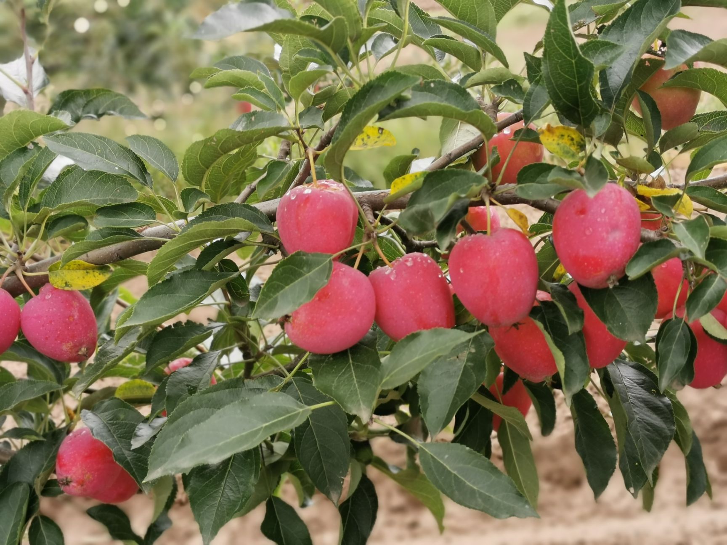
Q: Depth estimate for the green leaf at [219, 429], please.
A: 541 mm
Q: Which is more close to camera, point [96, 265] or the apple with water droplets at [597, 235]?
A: The apple with water droplets at [597, 235]
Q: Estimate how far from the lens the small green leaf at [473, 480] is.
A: 552 mm
